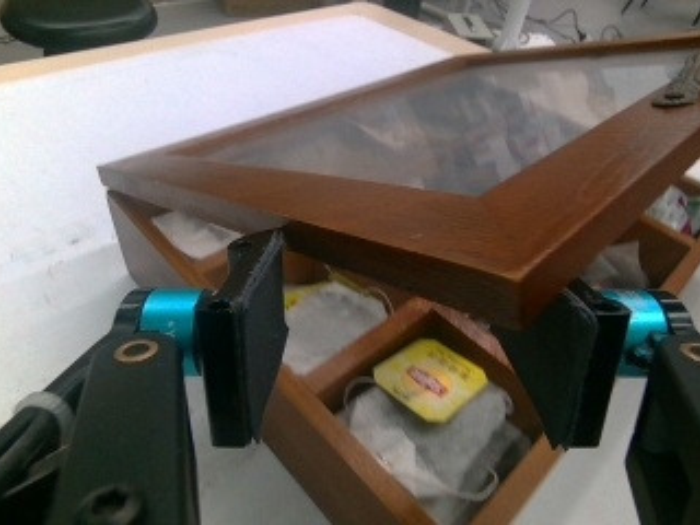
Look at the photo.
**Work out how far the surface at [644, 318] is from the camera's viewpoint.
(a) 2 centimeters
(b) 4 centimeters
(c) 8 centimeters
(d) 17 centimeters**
(c) 8 centimeters

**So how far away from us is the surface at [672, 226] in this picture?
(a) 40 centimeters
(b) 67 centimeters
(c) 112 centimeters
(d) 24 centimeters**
(d) 24 centimeters

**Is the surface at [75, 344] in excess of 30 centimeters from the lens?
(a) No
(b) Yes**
(a) No

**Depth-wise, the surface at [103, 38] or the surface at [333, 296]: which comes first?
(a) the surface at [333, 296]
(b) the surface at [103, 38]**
(a) the surface at [333, 296]

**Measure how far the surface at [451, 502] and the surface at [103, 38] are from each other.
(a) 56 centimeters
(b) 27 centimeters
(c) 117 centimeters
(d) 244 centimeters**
(c) 117 centimeters

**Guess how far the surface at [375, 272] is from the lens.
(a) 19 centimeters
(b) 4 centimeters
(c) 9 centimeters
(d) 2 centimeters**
(c) 9 centimeters

